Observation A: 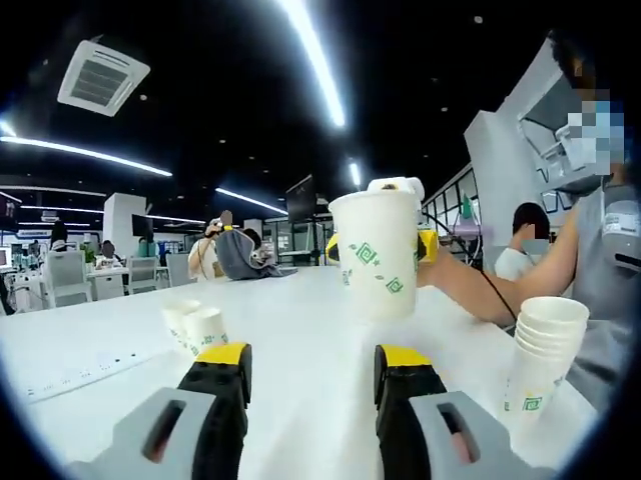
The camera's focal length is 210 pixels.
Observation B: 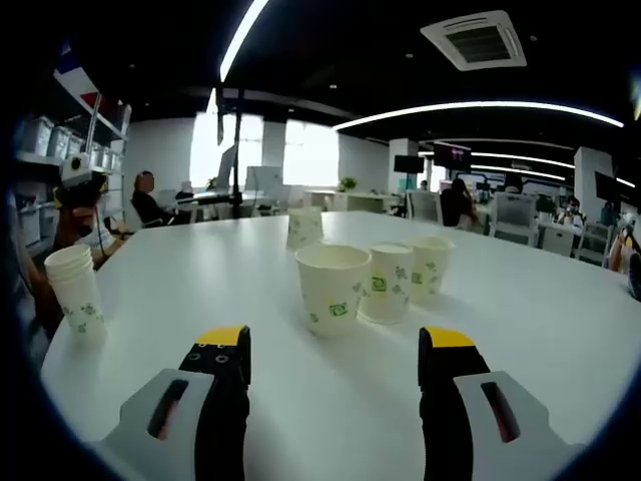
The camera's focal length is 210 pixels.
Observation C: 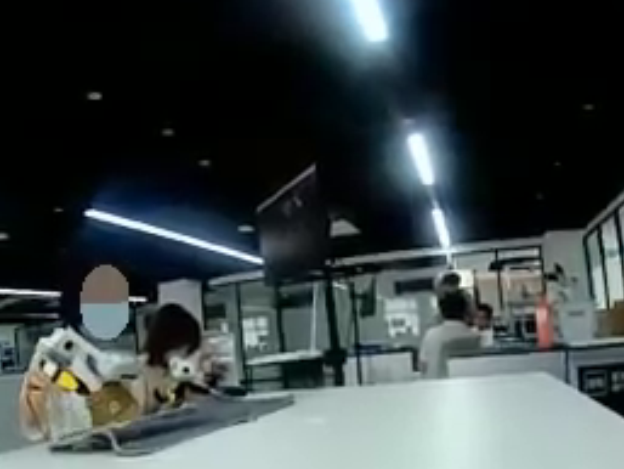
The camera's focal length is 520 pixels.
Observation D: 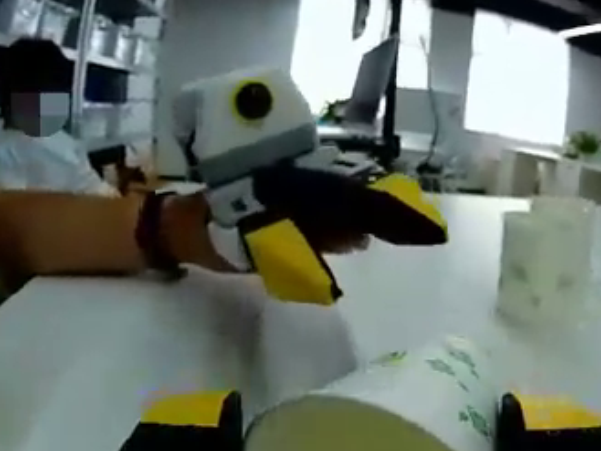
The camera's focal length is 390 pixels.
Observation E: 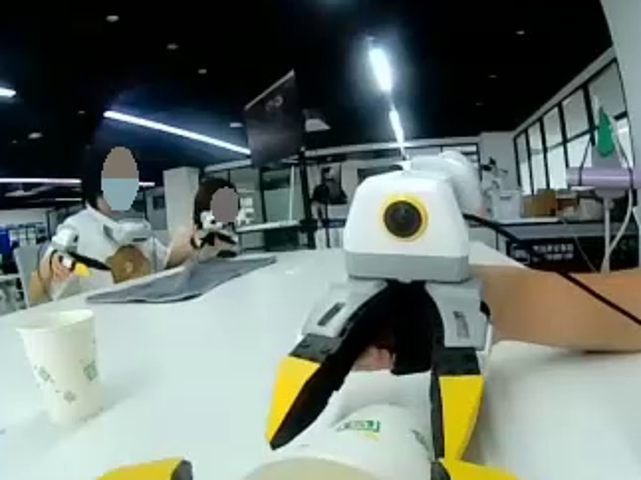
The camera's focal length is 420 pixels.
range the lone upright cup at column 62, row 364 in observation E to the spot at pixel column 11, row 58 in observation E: 13.1 ft.
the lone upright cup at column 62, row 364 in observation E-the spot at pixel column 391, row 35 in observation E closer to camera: The lone upright cup at column 62, row 364 in observation E.
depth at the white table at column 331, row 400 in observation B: 0.4 ft.
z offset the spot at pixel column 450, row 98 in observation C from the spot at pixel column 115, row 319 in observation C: 7.6 ft.
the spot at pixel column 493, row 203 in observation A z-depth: 6.5 ft.
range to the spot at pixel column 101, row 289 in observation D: 1.0 ft.
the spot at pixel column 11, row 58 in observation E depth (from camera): 9.0 ft.
